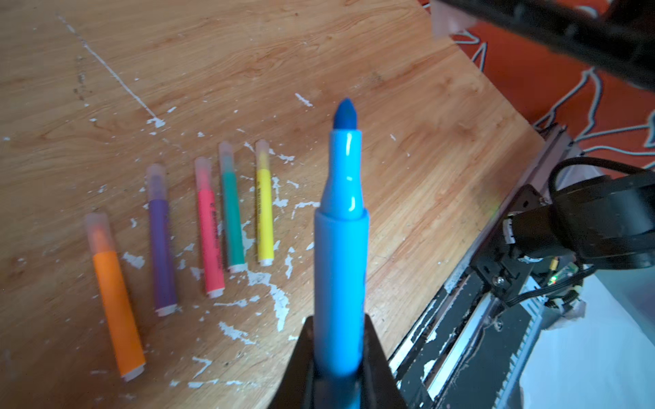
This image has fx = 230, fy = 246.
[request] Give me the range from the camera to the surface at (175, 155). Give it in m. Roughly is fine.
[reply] ~0.25 meters.
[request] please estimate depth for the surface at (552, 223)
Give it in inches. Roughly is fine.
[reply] ~11 inches.
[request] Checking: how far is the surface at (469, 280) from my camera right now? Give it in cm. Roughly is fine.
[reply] ~30 centimeters.
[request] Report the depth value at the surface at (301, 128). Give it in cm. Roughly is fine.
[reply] ~31 centimeters.
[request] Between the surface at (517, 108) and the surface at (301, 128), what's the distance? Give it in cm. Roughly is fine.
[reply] ~53 centimeters.
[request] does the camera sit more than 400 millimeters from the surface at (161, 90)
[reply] No.
